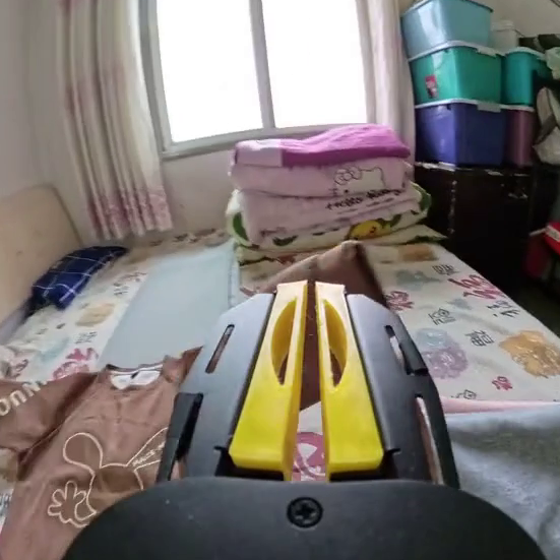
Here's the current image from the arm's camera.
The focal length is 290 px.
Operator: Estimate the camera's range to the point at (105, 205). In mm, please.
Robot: 2467 mm
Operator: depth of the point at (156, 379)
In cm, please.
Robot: 101 cm
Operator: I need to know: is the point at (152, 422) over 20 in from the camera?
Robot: yes
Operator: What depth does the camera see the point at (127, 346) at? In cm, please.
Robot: 126 cm
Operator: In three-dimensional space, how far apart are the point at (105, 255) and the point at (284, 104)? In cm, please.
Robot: 222 cm
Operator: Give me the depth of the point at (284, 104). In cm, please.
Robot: 255 cm
